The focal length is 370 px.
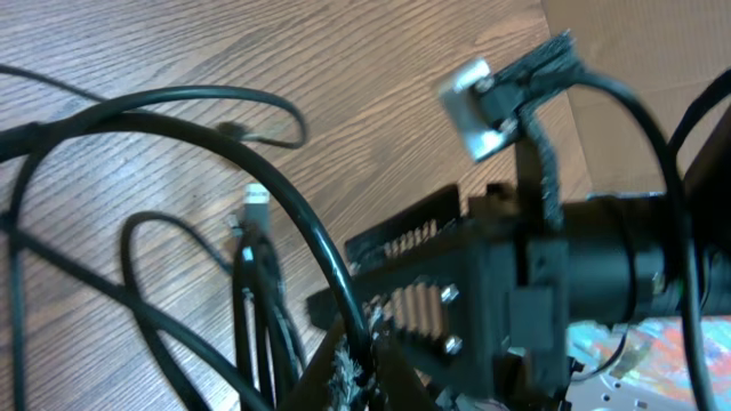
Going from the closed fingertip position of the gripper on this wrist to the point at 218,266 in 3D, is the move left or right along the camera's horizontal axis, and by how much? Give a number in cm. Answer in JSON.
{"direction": "left", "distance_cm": 13.7}

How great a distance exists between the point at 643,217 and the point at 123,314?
1.160 feet

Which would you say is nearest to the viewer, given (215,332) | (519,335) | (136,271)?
(519,335)

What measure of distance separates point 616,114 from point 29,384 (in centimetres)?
96.5

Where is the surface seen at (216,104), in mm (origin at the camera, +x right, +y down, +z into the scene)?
(-140, -94, 344)

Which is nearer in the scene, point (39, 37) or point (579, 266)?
point (579, 266)

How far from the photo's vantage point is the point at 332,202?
1.382 feet

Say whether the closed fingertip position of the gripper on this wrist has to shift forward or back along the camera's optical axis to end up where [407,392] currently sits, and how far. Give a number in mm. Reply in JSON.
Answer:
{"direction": "back", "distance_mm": 36}

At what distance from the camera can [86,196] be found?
283 millimetres

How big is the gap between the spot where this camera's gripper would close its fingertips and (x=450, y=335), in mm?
59

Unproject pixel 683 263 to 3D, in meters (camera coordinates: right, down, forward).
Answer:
(0.124, 0.022, 0.144)

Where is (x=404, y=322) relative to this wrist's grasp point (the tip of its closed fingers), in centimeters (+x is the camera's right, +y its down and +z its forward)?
(1.7, 1.5, 5.9)

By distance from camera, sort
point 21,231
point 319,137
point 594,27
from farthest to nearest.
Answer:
point 594,27 > point 319,137 > point 21,231

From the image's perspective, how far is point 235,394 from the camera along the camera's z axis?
0.35 meters

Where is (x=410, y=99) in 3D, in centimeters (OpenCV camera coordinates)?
(5.9, -14.2, 49.8)

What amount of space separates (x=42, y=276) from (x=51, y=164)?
0.269ft

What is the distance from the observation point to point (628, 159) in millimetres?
799

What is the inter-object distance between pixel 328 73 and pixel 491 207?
0.31m

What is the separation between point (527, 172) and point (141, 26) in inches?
12.82

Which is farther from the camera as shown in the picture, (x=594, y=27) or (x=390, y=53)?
(x=594, y=27)

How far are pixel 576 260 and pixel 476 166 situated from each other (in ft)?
1.48

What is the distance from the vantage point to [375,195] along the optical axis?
1.506 ft

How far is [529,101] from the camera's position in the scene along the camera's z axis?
0.15 metres

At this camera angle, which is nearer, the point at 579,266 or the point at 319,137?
the point at 579,266

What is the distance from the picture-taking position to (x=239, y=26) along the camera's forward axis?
0.36 m

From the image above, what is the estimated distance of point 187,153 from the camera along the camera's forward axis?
0.33m

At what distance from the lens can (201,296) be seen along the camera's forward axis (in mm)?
334
